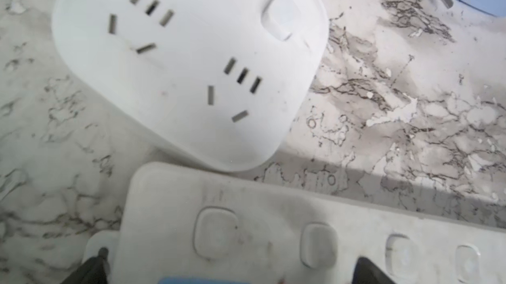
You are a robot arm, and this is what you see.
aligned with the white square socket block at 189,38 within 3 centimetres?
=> No
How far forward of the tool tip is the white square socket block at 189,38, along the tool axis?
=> 41 millimetres
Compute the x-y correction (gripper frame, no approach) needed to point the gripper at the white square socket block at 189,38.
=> 13 millimetres to the left, 67 millimetres up
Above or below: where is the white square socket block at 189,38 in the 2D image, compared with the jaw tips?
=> Above
